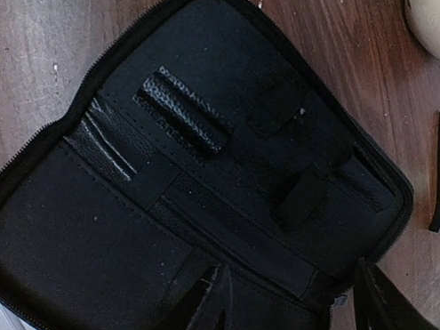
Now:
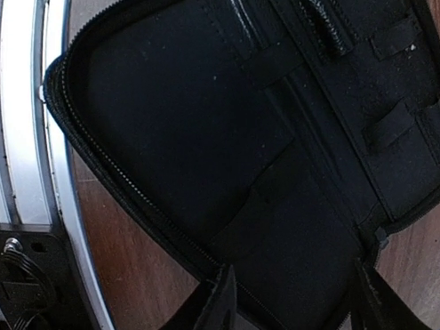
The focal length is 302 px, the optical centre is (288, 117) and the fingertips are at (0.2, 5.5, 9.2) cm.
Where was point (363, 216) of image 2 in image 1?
[301, 288]
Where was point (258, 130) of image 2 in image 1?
[153, 251]
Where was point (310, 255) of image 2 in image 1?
out of view
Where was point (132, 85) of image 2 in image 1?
[30, 246]
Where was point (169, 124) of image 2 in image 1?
[70, 270]
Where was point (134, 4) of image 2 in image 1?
[4, 179]
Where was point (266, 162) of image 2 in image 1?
[170, 277]
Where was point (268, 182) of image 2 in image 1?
[176, 295]
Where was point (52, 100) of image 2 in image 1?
out of view
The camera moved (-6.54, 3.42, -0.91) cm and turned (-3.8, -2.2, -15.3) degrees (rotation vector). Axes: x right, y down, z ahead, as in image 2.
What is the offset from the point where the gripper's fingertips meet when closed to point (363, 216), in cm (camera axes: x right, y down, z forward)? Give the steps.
In image 1: (301, 288)
Lens distortion: too large to triangulate
Depth by eye: about 19.8 cm
Right of the camera: about 5.2 cm
Down from the camera: about 6.9 cm
From the fingertips = (right, down, depth) - fingertips = (5.2, 6.9, 19.8) - (0.2, 5.5, 9.2) = (5.0, 1.4, 10.6) cm
Between the fingers? no
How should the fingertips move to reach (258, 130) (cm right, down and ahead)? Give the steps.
In image 1: (153, 251)
Lens distortion: too large to triangulate
Depth by eye: about 15.5 cm
Right of the camera = (x - centre x) * depth / focal length = (258 - 288) * 15.5 / 302 = -1.5 cm
Down from the camera = (y - centre y) * depth / focal length = (130 - 117) * 15.5 / 302 = 0.7 cm
From the fingertips = (right, down, depth) - fingertips = (-1.5, 0.7, 15.5) - (0.2, 5.5, 9.2) = (-1.7, -4.8, 6.3) cm
Between the fingers? no
